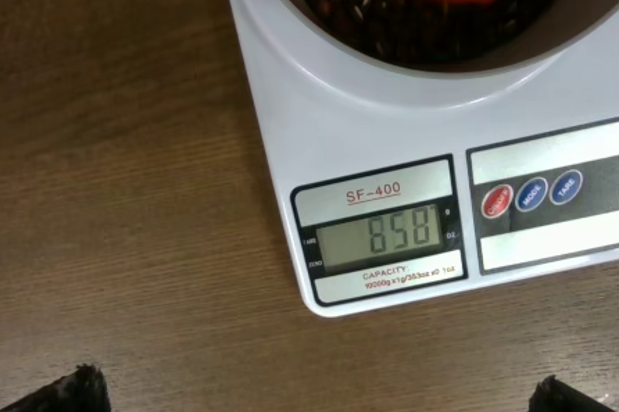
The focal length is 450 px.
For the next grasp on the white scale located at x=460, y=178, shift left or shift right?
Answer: Right.
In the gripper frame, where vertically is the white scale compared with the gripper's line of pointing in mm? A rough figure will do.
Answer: Up by 14 millimetres.
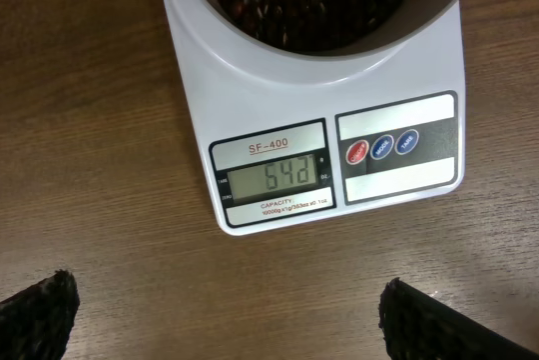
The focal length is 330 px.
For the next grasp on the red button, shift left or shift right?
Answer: Right.
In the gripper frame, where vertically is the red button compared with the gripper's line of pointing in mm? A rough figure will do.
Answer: Up by 4 millimetres.
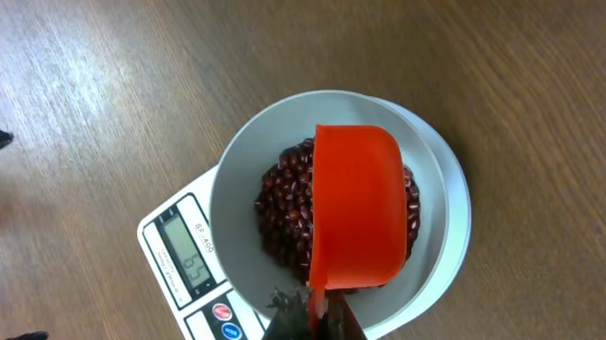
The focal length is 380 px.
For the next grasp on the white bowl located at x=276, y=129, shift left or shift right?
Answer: Left.
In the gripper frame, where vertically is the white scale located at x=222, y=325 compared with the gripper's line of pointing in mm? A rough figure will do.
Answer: Down by 133 millimetres.
